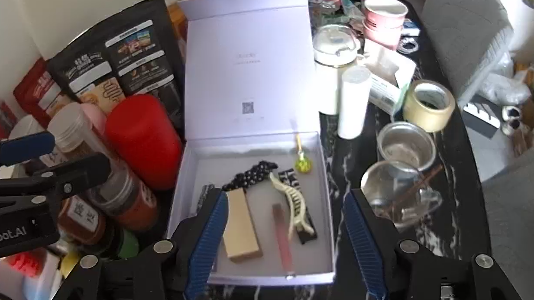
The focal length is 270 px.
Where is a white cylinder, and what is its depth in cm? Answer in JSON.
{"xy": [355, 88], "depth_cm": 39.4}
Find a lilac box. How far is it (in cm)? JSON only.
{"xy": [249, 51], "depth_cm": 43.7}
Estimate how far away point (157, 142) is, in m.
0.363
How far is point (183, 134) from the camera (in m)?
0.488
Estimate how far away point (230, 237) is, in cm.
33.2
